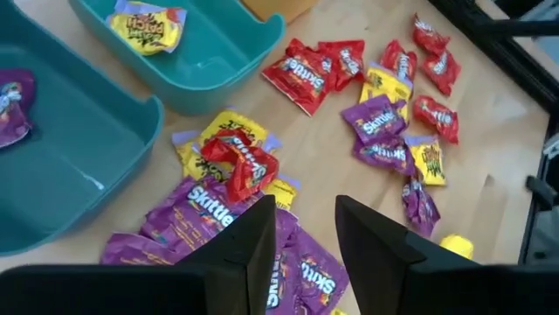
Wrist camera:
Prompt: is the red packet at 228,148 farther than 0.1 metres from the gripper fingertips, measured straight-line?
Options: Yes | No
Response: Yes

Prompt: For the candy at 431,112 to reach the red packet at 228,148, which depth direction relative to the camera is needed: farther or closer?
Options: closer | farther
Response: closer

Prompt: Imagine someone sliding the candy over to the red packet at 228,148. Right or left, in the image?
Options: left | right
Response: left

